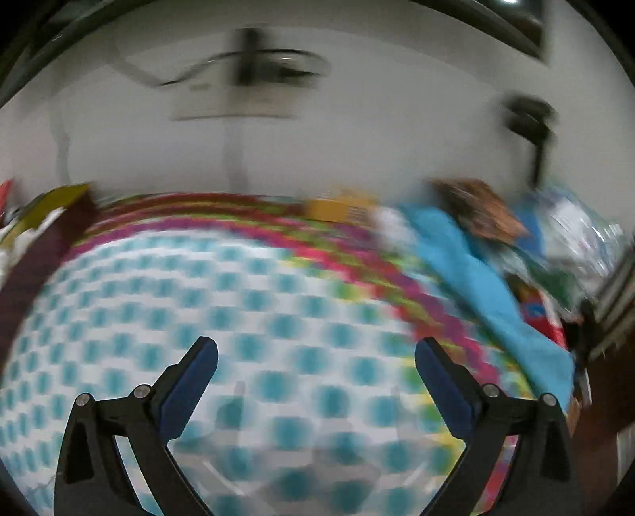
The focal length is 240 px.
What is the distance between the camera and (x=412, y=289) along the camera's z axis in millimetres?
235

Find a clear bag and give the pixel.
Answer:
(575,234)

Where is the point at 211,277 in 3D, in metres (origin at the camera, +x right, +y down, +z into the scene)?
(-0.097, 0.007, 0.212)

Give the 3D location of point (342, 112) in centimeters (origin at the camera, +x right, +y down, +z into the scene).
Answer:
(3.3, -20.0, 26.4)

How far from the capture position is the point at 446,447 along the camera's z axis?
12.1 cm

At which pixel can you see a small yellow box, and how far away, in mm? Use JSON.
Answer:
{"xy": [337, 208], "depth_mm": 292}

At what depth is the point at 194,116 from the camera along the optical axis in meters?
0.251

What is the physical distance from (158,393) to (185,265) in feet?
0.590

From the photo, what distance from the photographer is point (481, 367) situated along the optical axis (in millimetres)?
171

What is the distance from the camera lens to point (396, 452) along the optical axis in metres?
0.121

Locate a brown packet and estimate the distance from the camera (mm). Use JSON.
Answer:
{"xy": [476, 206], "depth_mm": 254}

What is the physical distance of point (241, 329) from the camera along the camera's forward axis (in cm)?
17.9

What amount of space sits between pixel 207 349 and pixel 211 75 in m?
0.313

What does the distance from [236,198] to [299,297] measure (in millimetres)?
194

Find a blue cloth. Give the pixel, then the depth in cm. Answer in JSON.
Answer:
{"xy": [476, 270], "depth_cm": 21.8}

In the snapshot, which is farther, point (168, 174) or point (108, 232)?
point (168, 174)

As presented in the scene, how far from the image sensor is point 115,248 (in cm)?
21.9

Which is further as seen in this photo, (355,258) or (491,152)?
(491,152)

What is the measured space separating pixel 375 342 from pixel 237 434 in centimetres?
12.3

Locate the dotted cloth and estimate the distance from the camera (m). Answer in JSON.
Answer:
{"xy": [246, 325], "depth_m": 0.182}

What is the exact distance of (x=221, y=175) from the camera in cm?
31.8
